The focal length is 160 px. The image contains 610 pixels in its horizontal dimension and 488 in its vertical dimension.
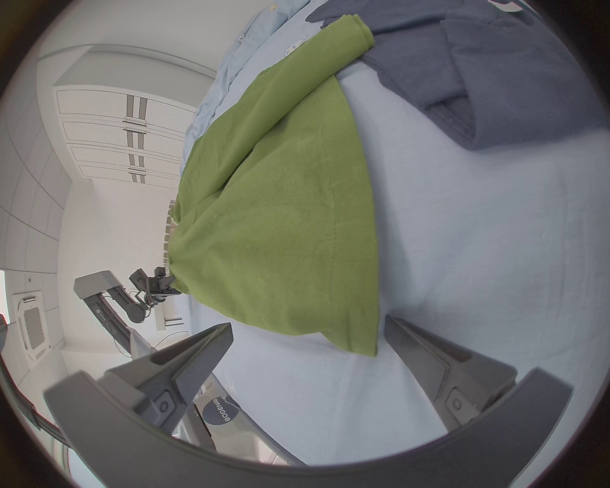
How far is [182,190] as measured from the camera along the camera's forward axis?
0.226m

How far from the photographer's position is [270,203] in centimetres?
11.4

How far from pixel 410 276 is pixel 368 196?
0.044 meters

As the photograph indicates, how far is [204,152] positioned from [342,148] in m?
0.190

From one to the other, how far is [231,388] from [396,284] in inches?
12.60

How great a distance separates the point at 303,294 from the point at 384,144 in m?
0.098

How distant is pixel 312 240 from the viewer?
9.5cm

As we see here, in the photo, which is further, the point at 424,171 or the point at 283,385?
the point at 283,385

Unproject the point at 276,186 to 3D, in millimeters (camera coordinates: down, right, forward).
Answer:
(-40, -19, 110)

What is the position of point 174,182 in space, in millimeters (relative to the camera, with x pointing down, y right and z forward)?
(-834, -1760, 1802)

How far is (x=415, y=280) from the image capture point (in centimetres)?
6.4

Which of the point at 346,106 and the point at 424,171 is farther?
the point at 346,106

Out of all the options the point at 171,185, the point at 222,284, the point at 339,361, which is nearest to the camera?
the point at 339,361

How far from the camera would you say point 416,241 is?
0.065 metres

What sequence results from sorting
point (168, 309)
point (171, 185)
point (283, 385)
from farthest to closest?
1. point (168, 309)
2. point (171, 185)
3. point (283, 385)

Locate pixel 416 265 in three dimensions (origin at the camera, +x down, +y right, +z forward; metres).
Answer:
(0.009, 0.050, 0.065)

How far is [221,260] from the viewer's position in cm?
15.8

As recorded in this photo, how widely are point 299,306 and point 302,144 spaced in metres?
0.103

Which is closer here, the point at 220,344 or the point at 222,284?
the point at 220,344

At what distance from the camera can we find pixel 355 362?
0.259ft

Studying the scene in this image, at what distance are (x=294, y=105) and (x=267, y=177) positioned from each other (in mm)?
78

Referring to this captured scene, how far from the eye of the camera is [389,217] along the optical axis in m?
0.075

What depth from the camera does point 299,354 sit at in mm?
110
